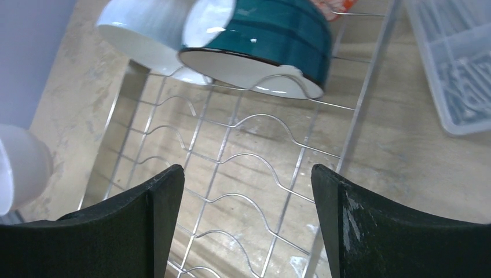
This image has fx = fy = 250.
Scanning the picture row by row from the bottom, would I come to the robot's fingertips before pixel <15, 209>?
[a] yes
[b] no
b
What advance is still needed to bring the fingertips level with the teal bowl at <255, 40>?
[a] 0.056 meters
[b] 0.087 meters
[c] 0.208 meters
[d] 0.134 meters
a
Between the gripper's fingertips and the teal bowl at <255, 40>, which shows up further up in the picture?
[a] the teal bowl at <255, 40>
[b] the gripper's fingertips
a
